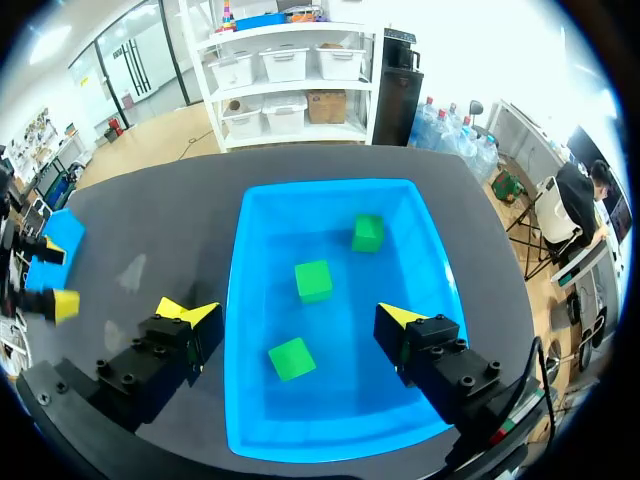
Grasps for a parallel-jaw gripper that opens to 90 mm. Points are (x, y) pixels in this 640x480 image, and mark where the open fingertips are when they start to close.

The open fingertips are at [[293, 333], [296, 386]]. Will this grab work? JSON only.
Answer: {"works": true}

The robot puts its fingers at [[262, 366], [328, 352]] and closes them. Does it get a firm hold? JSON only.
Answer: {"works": false, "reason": "blocked"}

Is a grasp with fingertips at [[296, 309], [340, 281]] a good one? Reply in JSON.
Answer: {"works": true}

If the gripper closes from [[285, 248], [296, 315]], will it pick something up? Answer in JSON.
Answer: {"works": false, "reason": "blocked"}

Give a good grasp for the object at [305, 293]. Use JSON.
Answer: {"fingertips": [[288, 293], [339, 281]]}

